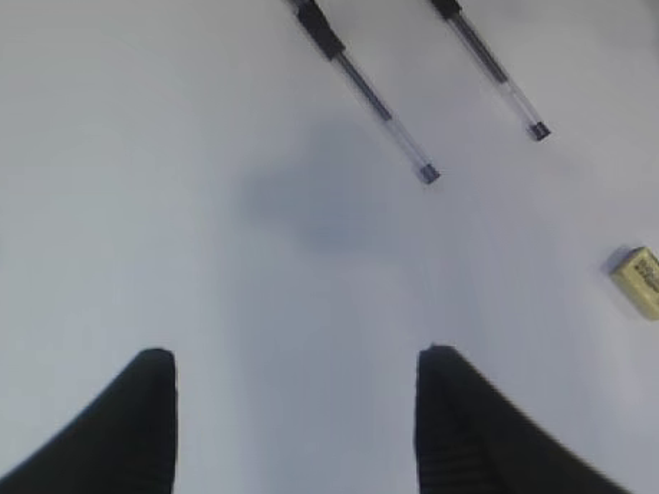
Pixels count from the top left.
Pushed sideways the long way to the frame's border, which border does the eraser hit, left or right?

Left.

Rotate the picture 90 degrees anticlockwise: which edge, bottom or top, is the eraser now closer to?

Top.

